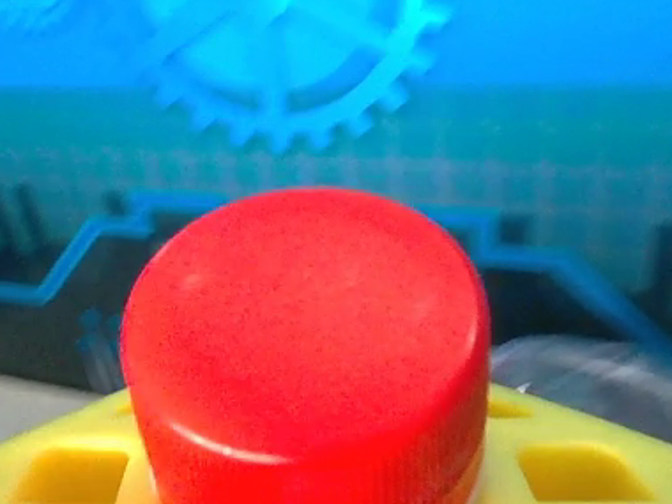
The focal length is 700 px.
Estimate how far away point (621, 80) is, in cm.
45.6
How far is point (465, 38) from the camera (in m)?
0.48
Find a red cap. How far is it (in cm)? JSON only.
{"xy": [308, 342], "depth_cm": 5.8}
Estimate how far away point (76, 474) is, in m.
0.07
